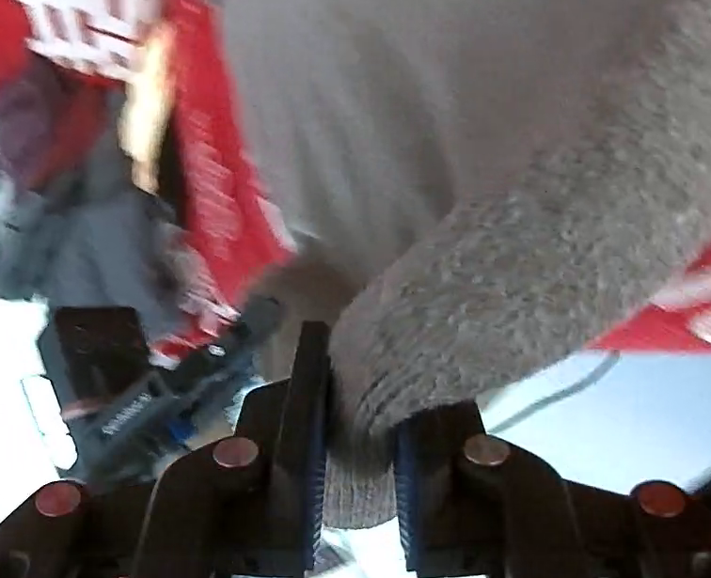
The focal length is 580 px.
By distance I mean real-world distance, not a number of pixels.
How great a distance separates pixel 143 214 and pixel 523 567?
1.022m

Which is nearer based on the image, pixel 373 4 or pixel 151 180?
pixel 373 4

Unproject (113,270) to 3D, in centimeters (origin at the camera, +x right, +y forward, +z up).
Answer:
(-44.6, 100.7, 2.4)

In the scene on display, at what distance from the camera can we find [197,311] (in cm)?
111.9

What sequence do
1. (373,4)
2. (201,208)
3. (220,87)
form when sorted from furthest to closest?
(201,208)
(220,87)
(373,4)

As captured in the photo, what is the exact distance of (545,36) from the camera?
0.134 metres

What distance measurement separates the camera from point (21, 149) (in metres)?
0.990

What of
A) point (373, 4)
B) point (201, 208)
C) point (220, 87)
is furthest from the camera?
point (201, 208)

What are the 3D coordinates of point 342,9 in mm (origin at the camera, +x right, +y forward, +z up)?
(-5, 211, 110)

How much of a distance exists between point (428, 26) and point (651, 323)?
12.0 centimetres

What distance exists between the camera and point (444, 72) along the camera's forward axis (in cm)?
17.6

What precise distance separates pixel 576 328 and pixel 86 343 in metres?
0.378

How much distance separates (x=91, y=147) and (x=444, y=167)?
992 millimetres

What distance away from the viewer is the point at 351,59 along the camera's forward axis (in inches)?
8.39

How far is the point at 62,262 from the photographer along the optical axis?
1020mm

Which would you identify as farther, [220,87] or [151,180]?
[151,180]

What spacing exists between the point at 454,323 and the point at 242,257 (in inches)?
25.65

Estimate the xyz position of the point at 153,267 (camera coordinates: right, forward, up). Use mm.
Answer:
(-366, 1013, 32)

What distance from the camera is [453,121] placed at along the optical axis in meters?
0.179

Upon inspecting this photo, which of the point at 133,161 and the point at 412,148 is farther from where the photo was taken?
the point at 133,161

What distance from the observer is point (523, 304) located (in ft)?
0.304

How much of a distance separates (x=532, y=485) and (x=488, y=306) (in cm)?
3.1

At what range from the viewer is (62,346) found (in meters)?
0.375
